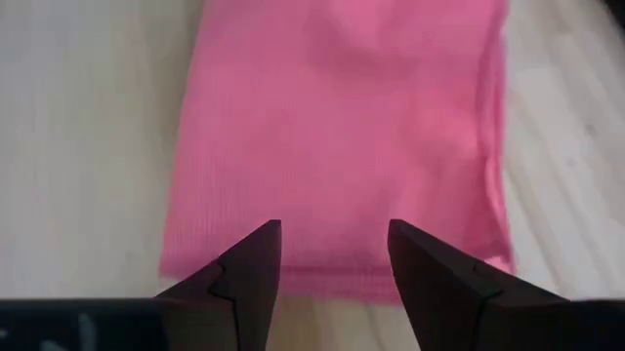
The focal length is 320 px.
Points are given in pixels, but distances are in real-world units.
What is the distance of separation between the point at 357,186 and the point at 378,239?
25 millimetres

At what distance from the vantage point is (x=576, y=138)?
18.8 centimetres

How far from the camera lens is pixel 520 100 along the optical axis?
0.618ft

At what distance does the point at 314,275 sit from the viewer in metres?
0.136

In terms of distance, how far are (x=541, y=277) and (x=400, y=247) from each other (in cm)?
11.1

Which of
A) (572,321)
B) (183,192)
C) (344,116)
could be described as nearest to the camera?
(572,321)

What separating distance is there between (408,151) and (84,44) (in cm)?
16.7

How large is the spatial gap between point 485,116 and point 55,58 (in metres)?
0.217

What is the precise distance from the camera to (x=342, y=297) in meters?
0.139

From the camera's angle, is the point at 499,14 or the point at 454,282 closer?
the point at 454,282

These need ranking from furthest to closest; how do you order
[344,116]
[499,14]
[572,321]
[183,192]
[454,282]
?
[499,14] > [344,116] > [183,192] > [454,282] > [572,321]

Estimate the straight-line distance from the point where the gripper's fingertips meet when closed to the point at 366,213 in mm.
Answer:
38

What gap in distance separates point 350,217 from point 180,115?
9.3cm

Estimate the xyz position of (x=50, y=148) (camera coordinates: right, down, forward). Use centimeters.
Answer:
(-11.3, -1.3, 13.6)

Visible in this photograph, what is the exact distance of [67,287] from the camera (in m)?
0.122

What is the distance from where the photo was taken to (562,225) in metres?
0.169

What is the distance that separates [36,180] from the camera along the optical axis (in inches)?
5.17

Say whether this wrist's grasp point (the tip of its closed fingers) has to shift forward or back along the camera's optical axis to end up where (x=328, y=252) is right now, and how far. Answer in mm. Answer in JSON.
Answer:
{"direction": "forward", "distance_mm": 28}

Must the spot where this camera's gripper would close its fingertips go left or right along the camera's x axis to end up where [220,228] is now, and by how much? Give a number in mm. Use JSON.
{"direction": "left", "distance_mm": 48}

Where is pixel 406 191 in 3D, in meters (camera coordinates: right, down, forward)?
(0.046, 0.007, 0.151)

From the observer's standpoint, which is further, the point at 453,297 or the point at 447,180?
the point at 447,180

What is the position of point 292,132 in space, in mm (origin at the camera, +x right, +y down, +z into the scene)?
(-9, -21, 148)

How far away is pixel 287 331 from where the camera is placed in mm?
131

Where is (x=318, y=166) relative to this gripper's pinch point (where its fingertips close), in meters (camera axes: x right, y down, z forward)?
(-0.007, -0.024, 0.037)

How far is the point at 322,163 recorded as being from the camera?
147 millimetres

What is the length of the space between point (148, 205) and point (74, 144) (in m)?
0.043

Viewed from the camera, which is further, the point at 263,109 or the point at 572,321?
the point at 263,109
